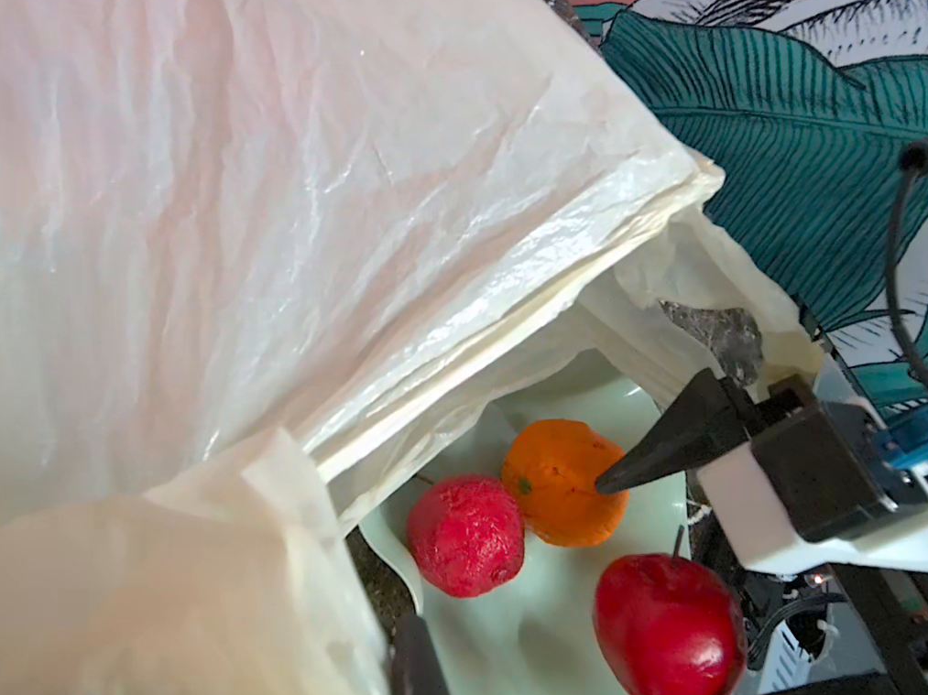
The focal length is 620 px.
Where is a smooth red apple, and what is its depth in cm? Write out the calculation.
Pixel: (668, 635)
Edges: (600, 646), (741, 620)
Size in the image = √((741 − 600)² + (646 − 620)²) = 143 px
True size ≈ 5.3 cm
Distance = focal length × true size ÷ size in the image = 620 × 5.3 ÷ 143 = 23.0 cm
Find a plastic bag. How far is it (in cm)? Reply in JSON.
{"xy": [100, 195], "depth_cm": 15.4}
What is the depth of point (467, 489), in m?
0.297
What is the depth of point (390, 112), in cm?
19.0
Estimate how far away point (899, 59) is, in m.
0.551
